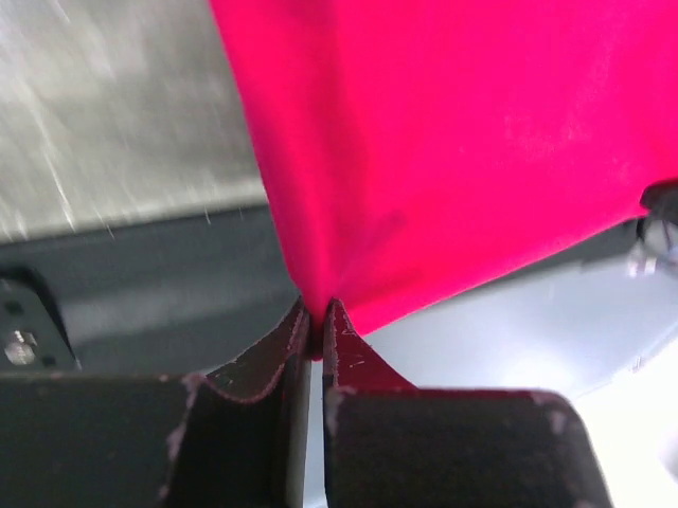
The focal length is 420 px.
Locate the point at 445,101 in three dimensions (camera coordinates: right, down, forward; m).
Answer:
(0.046, -0.066, 0.175)

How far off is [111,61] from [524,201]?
18.9 cm

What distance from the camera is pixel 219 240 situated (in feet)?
0.672

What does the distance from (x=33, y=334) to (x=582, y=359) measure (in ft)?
2.068

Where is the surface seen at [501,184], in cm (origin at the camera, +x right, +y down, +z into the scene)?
(8.0, -3.5, 20.2)

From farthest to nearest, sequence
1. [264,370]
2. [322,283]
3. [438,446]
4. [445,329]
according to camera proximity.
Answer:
[445,329] → [322,283] → [264,370] → [438,446]

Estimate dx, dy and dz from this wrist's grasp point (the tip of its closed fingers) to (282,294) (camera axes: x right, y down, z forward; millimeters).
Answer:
(-27, 5, 96)

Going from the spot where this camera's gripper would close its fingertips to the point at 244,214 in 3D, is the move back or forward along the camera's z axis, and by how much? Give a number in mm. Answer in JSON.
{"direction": "forward", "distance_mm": 51}

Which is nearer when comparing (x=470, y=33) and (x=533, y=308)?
(x=470, y=33)

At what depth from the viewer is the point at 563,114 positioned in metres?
0.201

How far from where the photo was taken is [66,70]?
0.136 meters

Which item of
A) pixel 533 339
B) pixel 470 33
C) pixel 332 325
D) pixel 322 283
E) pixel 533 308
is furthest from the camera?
pixel 533 339

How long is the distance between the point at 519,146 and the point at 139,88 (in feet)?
0.549

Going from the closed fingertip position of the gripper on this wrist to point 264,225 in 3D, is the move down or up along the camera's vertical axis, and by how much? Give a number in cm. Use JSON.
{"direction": "up", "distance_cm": 3.3}

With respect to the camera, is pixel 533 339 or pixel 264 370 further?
pixel 533 339

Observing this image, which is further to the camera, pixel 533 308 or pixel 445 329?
pixel 533 308

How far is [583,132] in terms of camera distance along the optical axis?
20.8cm

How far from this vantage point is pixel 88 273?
0.618ft

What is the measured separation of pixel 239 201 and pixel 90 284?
0.080m

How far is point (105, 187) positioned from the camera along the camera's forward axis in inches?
6.59

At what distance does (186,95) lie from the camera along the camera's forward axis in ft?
0.512

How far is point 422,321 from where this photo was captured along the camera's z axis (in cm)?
34.2

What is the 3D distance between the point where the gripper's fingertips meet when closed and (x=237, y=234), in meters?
0.077

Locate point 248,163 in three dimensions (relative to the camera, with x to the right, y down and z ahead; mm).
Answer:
(-40, -42, 185)

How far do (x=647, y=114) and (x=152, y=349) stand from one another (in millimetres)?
298

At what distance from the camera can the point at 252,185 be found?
0.637 ft

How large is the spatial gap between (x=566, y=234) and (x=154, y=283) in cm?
21.7
